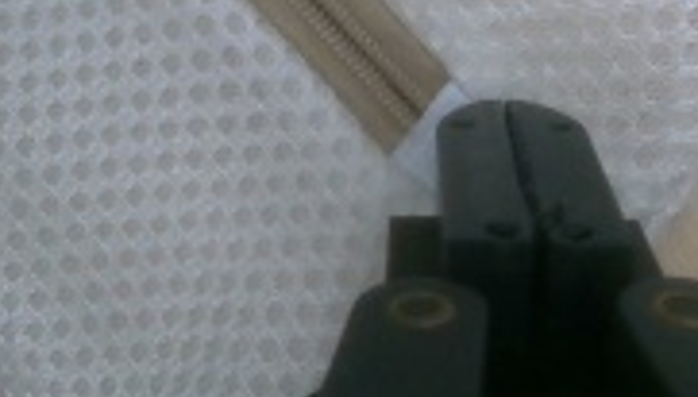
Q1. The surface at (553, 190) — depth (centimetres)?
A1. 7.4cm.

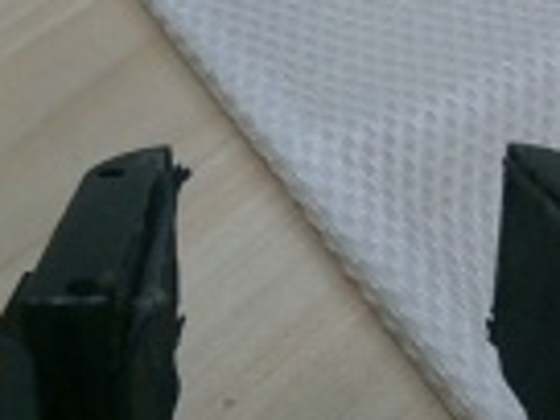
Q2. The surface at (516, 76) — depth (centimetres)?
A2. 19.0cm.

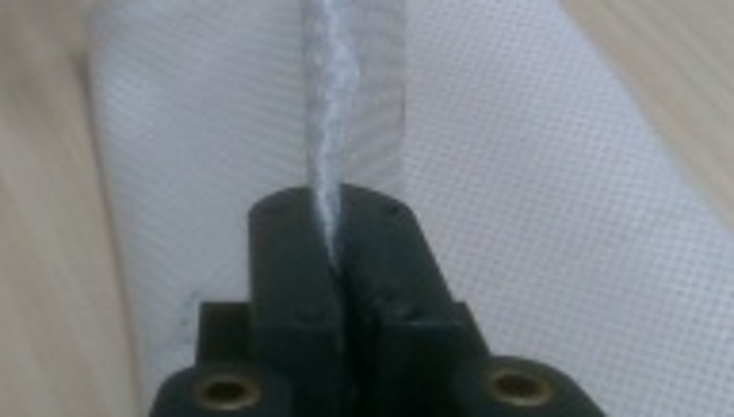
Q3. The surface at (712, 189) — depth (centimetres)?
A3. 32.1cm.

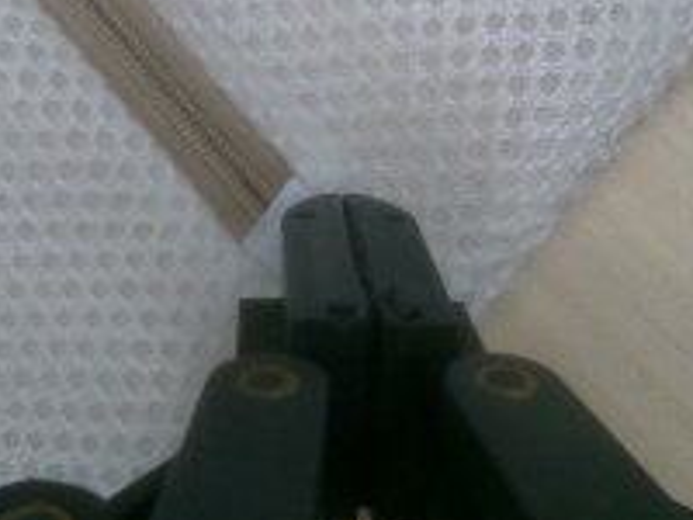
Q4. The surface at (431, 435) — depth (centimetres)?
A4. 7.4cm.

